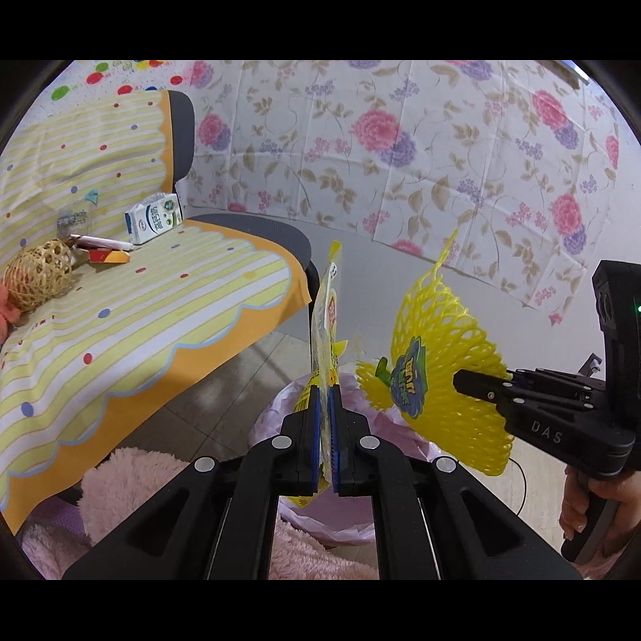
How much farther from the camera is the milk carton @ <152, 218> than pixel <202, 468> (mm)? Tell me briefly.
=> Around 263 millimeters, I think.
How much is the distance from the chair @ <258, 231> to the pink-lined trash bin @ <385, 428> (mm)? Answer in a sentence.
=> That's roughly 385 millimeters.
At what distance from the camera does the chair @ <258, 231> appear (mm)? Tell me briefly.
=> 335 millimeters, roughly.
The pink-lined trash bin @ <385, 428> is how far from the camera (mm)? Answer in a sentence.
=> It's about 405 millimeters away.
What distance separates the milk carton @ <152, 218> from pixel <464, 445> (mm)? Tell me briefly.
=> Looks like 532 millimeters.
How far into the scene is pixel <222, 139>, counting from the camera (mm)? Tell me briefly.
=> Looks like 506 millimeters.
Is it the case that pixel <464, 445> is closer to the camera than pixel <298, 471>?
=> no
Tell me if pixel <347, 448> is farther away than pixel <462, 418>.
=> no
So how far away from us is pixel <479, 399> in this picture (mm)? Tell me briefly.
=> About 142 millimeters.
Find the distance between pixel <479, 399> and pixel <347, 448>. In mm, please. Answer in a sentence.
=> I get 119 millimeters.
